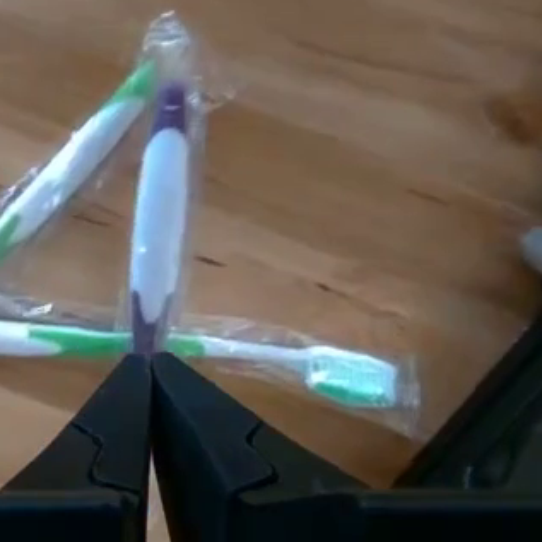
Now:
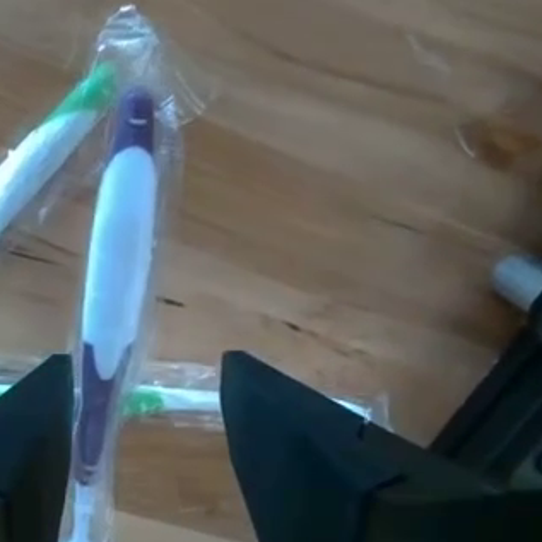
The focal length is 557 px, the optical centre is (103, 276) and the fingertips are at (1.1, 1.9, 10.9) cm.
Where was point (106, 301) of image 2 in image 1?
[149, 255]
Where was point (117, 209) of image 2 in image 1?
[154, 181]
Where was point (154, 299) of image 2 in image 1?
[193, 260]
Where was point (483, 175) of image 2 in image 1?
[507, 150]
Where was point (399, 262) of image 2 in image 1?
[425, 231]
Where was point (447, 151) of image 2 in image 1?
[470, 127]
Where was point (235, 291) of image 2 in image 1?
[271, 254]
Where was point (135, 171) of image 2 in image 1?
[170, 149]
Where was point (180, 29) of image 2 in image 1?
[217, 29]
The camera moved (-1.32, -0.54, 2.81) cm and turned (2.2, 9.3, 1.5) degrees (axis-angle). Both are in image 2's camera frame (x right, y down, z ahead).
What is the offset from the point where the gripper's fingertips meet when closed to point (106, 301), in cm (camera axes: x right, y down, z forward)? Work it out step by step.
Same point in image 1: (149, 255)
Lens distortion: small
Corrected for the turn = (149, 255) rotated by (-2.2, -9.3, -1.5) degrees = (58, 276)
Shift in x = 58 - 106 = -48 px
Pixels from centre = 58 - 103 = -45 px
Depth = (focal length * move right - pixels from centre * move ahead) / shift = (557 * (-1.32) - (-45) * 2.81) / (-48) = (-735.24 - (-126.45)) / (-48) = -608.79 / (-48) = 12.7 cm
Right of the camera = (x - centre x) * depth / focal length = (106 - 103) * 12.7 / 557 = 0.1 cm
Down from the camera = (y - centre y) * depth / focal length = (301 - 276) * 12.7 / 557 = 0.6 cm
Offset = (right, down, depth) - fingertips = (0.1, 0.6, 12.7) - (1.1, 1.9, 10.9) = (-1.0, -1.3, 1.8) cm
Would the fingertips close on that exact spot? no
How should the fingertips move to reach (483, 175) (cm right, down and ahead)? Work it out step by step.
Same point in image 1: (507, 150)
Lens distortion: small
Corrected for the turn = (507, 150) rotated by (-2.2, -9.3, -1.5) degrees = (377, 175)
Shift in x = 377 - 483 = -106 px
Pixels from centre = 377 - 103 = 274 px
Depth = (focal length * move right - pixels from centre * move ahead) / shift = (557 * (-1.32) - 274 * 2.81) / (-106) = (-735.24 - 769.94) / (-106) = -1505.18 / (-106) = 14.2 cm
Right of the camera = (x - centre x) * depth / focal length = (483 - 103) * 14.2 / 557 = 9.7 cm
Down from the camera = (y - centre y) * depth / focal length = (175 - 276) * 14.2 / 557 = -2.6 cm
Offset = (right, down, depth) - fingertips = (9.7, -2.6, 14.2) - (1.1, 1.9, 10.9) = (8.6, -4.5, 3.3) cm
Would the fingertips close on that exact spot? no
